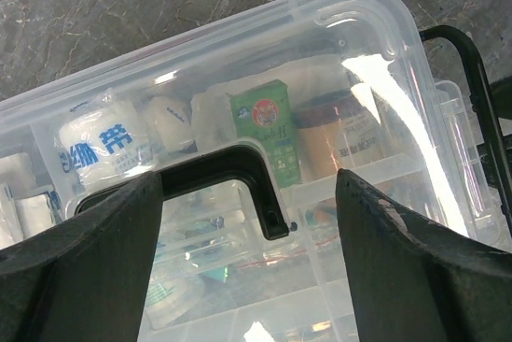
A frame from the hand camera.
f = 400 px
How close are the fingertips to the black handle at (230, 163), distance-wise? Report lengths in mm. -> 9 millimetres
